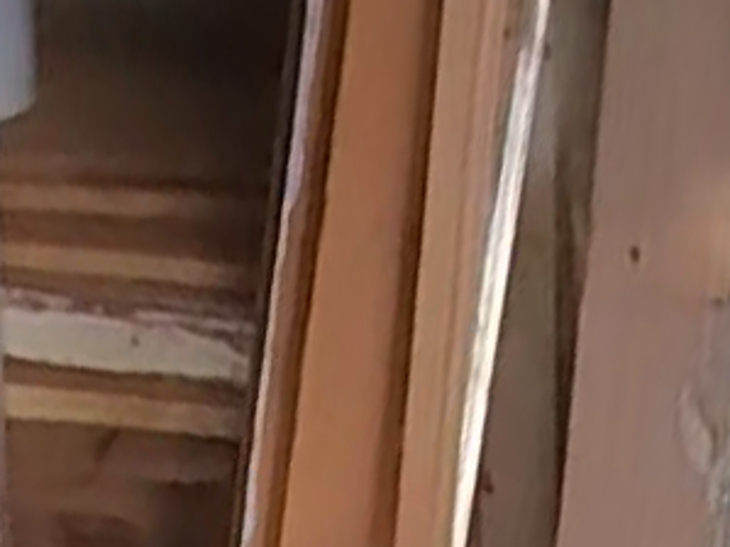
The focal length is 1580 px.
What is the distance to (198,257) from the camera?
51.75 inches

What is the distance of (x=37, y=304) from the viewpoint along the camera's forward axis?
1299mm

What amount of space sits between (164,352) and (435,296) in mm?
381

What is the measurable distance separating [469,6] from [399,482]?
12.13 inches

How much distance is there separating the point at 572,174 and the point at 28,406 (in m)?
0.553

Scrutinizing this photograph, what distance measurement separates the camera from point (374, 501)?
1060 mm

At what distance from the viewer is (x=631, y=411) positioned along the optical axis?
1.061 m

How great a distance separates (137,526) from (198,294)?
247 millimetres

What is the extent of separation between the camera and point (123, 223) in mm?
1424

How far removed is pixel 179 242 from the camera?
4.388ft

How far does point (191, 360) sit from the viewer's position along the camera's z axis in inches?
51.05

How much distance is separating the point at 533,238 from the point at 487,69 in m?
0.186

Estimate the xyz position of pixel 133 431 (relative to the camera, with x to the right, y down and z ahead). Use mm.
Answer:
(-199, 135, 1344)

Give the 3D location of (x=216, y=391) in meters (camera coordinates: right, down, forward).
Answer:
(-0.122, 0.097, 1.299)

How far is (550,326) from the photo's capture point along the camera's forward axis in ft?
3.691

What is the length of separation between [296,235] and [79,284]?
1.538 feet

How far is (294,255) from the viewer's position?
97.2 cm

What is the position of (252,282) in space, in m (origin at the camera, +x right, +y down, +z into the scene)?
(-0.090, 0.007, 1.269)
